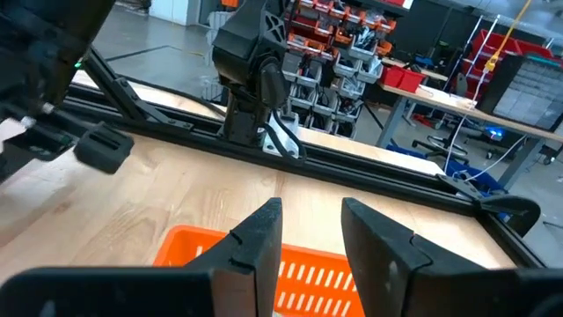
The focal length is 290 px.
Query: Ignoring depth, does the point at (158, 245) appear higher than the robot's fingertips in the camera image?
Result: no
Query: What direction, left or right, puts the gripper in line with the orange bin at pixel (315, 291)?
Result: right
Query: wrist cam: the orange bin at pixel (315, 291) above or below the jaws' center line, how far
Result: down: 10.1 cm
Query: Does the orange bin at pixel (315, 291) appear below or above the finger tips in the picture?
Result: below
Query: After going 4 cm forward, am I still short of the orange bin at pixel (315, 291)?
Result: yes
